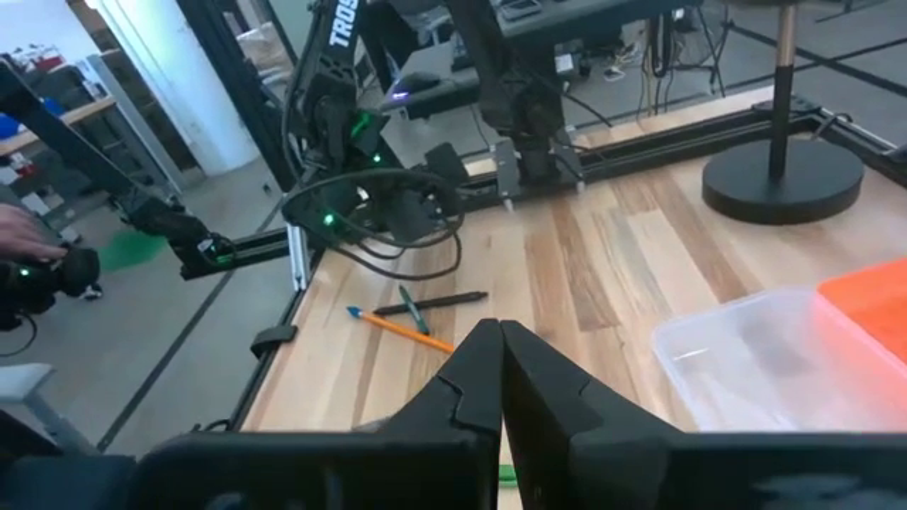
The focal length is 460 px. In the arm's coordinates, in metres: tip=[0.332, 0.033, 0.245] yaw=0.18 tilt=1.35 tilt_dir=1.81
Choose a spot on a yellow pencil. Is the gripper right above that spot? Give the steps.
Yellow pencil: pixel (404, 332)
Where the gripper would land: below the image
Gap right in the image ≈ -0.138 m
Gap up in the image ≈ 0.309 m
Image right, in the arm's axes = (cos(yaw), sin(yaw)) = (cos(0.18), sin(0.18)) = (0.984, 0.179)
Image up, in the arm's axes = (-sin(yaw), cos(yaw)) = (-0.179, 0.984)
Move = gap right × image right + gap up × image up = -0.138 × (0.984, 0.179) + 0.309 × (-0.179, 0.984) = (-0.191, 0.279) m
New position = tip + move = (0.332, 0.033) + (-0.191, 0.279) = (0.141, 0.312) m
Distance to move = √((-0.191)² + 0.279²) = 0.338 m
Lined up (within 0.02 m)? 0.338 ≥ 0.02, so no
